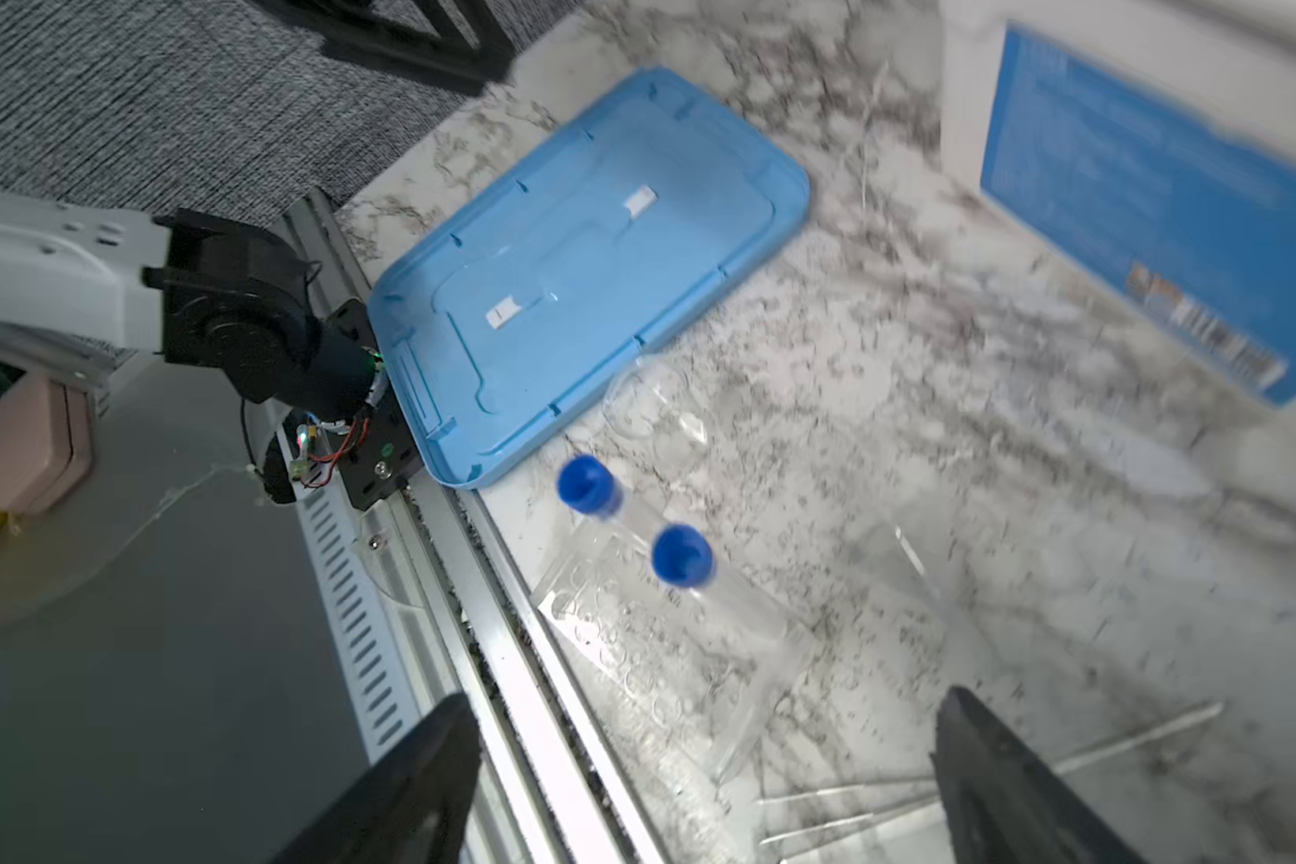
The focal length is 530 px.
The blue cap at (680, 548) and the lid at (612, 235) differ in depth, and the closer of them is the blue cap.
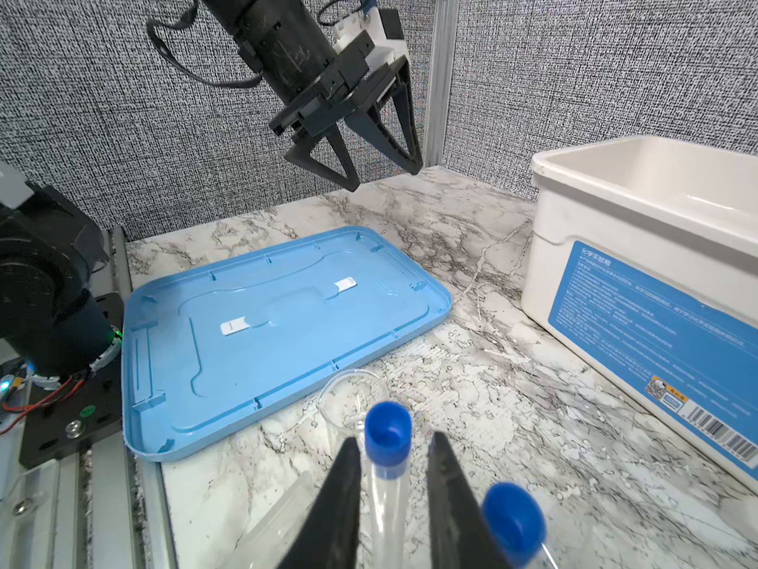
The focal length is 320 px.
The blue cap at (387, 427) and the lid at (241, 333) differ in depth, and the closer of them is the blue cap.
